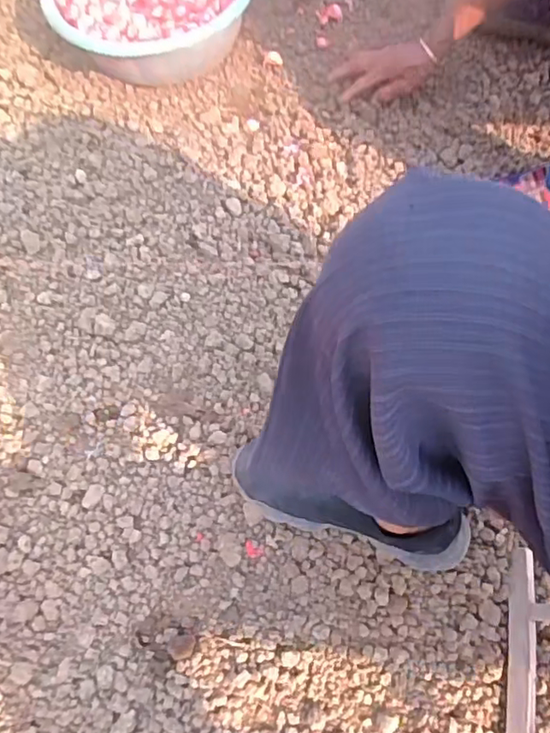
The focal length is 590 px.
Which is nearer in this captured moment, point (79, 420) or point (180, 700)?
point (180, 700)

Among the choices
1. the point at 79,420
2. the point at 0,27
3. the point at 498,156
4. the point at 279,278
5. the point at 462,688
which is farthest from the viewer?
the point at 0,27

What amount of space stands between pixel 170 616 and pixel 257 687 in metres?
0.13

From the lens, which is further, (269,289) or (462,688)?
(269,289)

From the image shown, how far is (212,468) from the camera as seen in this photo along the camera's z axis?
2.371 feet

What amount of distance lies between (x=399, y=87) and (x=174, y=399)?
611 millimetres

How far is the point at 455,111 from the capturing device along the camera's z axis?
1000 millimetres

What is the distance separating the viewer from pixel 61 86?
41.00 inches

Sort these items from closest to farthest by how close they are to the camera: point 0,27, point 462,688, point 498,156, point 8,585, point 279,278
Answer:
point 462,688, point 8,585, point 279,278, point 498,156, point 0,27

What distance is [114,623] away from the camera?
0.65m

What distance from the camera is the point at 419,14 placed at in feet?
3.60

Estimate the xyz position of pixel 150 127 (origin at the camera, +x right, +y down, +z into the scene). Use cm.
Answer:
(-19.0, -37.4, 99.9)

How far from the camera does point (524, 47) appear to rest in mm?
1081

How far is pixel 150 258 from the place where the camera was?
86.6 centimetres

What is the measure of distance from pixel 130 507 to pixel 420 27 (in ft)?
3.15

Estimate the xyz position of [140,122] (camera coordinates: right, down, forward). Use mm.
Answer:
(-208, -384, 1007)

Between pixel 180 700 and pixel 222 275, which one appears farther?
pixel 222 275

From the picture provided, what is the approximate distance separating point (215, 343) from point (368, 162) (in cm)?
39.7

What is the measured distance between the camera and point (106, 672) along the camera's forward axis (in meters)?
0.63

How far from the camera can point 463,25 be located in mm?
888

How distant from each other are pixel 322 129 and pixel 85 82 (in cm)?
39.2

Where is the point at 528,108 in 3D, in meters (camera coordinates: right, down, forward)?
(0.427, -0.426, 0.986)

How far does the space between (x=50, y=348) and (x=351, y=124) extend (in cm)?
58.2
